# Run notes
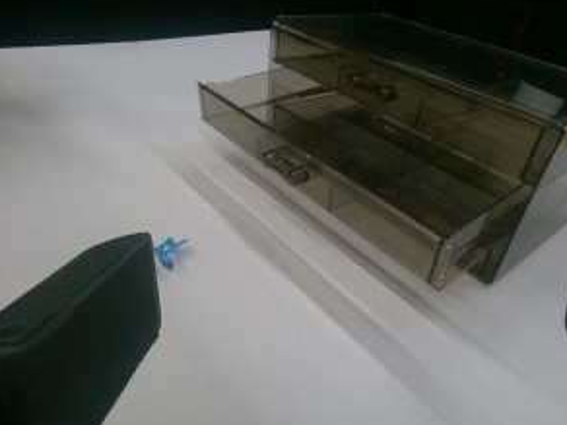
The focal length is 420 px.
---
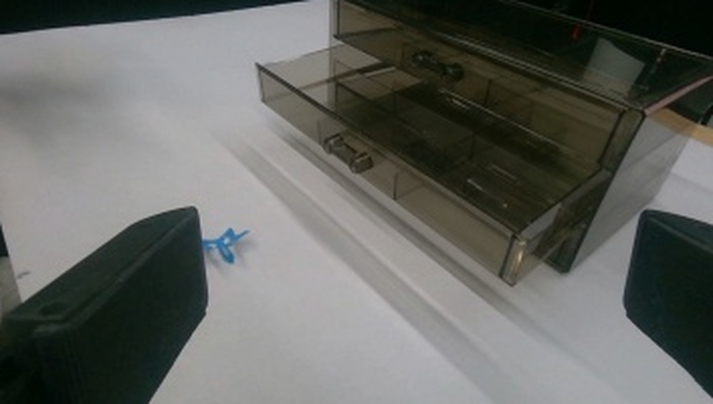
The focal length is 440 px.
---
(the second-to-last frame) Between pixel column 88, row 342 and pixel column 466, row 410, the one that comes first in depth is pixel column 88, row 342.
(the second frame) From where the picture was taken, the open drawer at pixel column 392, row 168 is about 0.233 metres away.
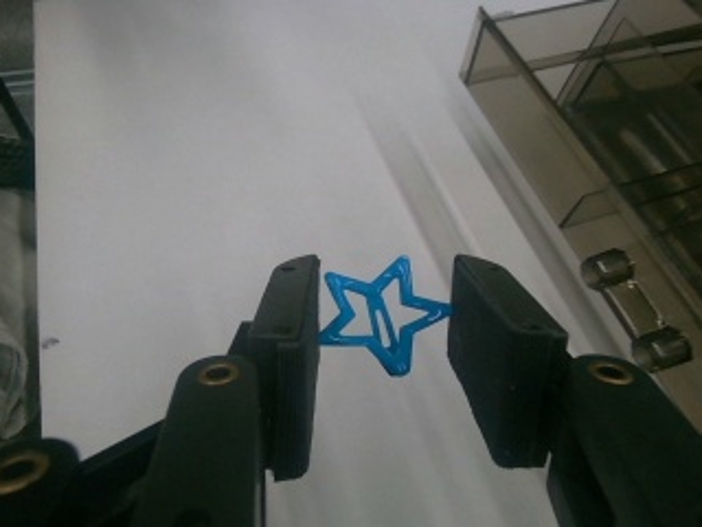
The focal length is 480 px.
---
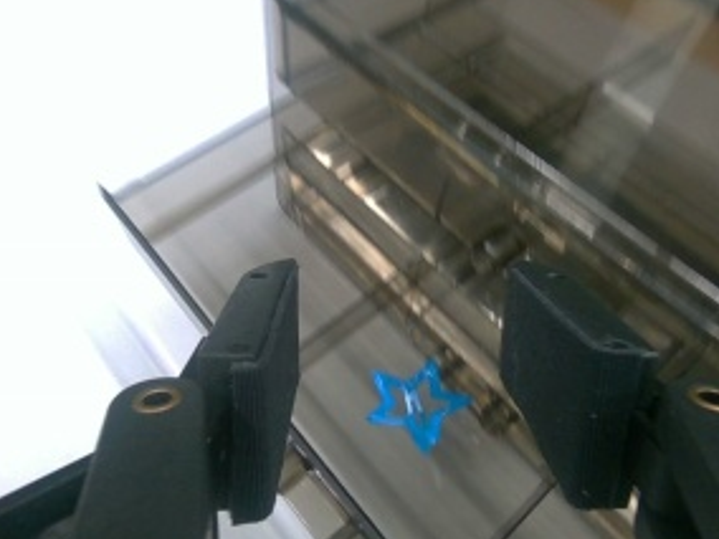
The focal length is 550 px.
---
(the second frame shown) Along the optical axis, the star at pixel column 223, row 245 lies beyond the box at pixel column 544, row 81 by 0.036 metres.
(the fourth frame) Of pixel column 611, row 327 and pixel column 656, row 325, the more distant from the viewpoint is pixel column 656, row 325.
